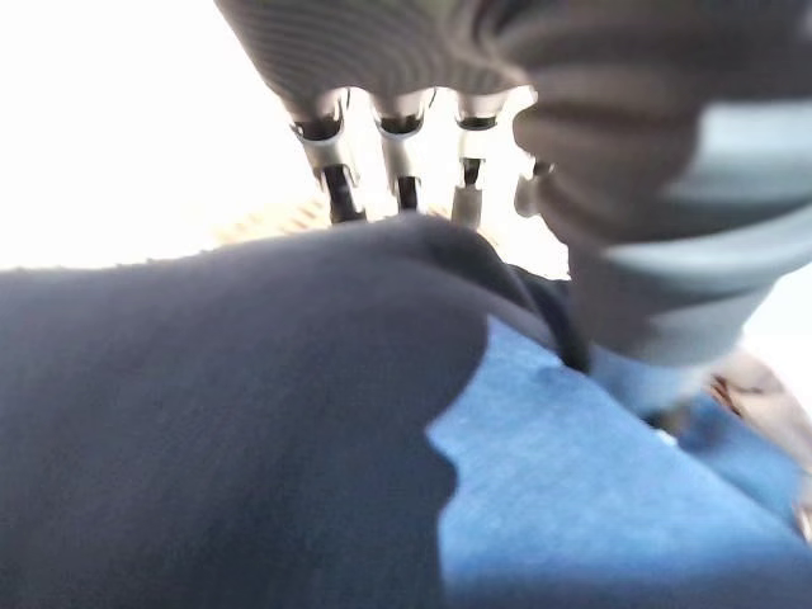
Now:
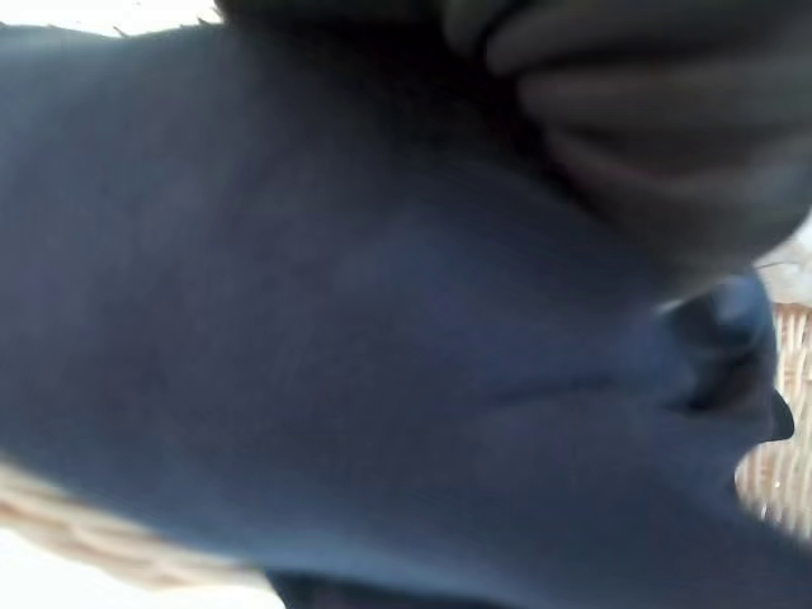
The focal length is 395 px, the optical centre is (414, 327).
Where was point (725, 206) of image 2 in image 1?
moved
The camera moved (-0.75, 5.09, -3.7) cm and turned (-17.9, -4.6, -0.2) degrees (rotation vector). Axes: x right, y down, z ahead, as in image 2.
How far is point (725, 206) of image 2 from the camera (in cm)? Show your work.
In image 1: it moved, so can't triangulate
Estimated depth ≈ 5.5 cm
